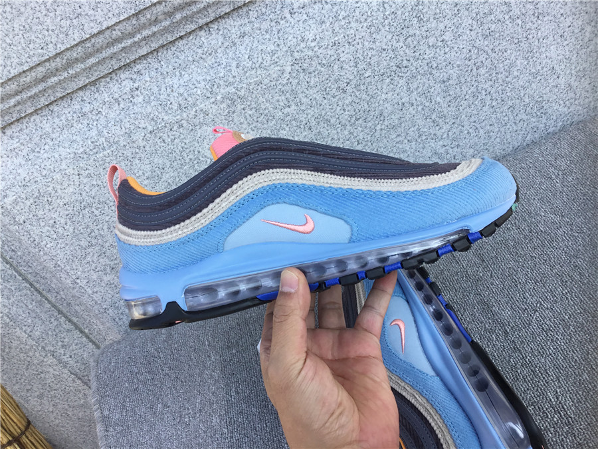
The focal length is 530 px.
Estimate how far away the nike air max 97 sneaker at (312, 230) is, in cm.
38.1
